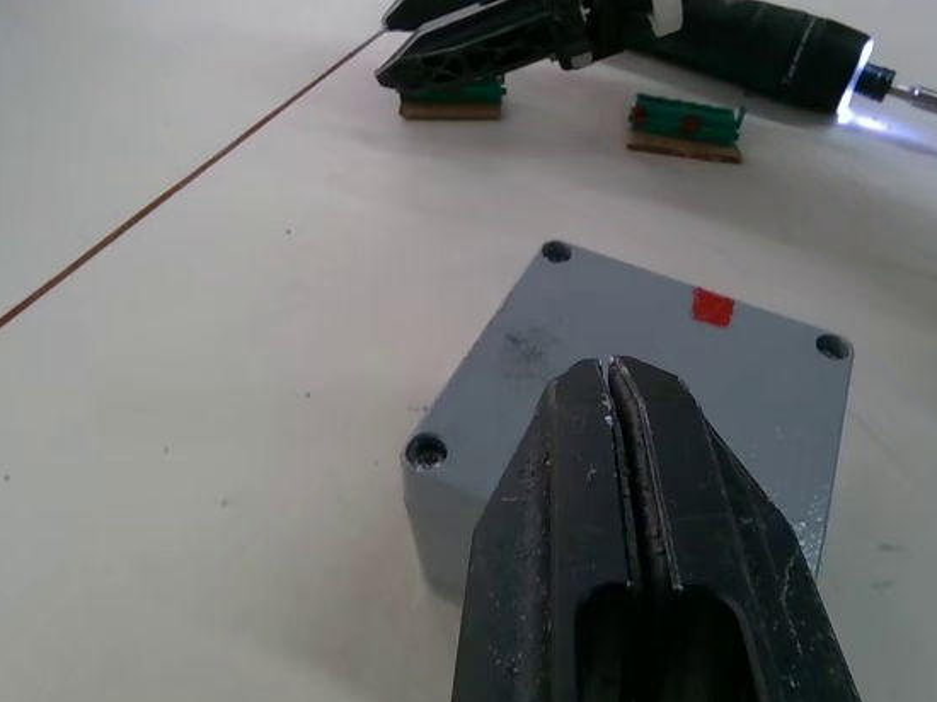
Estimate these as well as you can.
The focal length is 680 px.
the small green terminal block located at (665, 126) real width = 2.2cm
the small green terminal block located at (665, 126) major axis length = 4.8cm
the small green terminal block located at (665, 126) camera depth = 29.3cm
